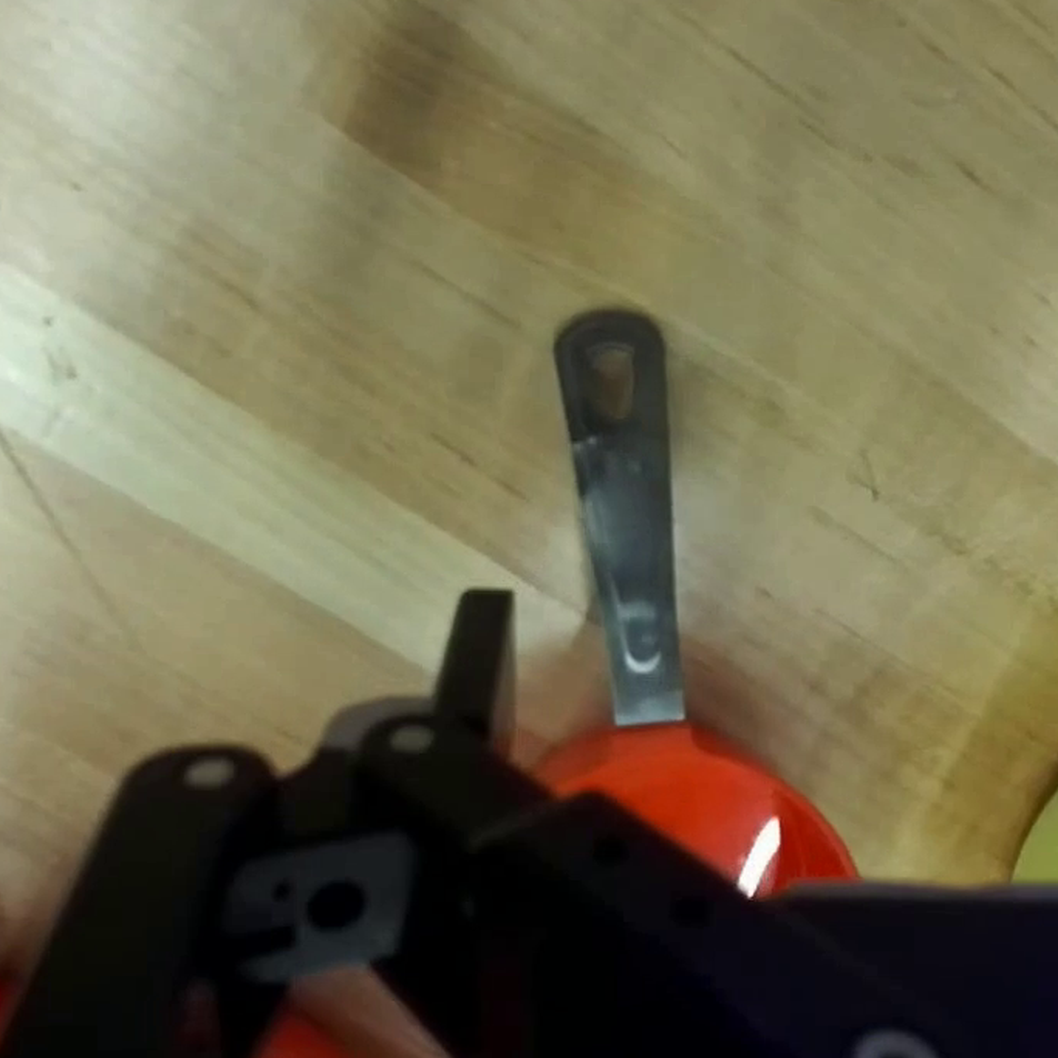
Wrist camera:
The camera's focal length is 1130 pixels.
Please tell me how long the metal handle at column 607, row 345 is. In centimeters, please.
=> 7.6 cm.
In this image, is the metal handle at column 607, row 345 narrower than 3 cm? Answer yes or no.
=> Yes.
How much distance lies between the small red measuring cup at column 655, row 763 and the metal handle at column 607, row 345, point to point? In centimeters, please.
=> 7.7 cm.
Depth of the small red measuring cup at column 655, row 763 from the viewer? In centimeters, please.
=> 20.3 cm.
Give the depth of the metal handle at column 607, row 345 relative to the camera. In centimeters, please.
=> 21.2 cm.
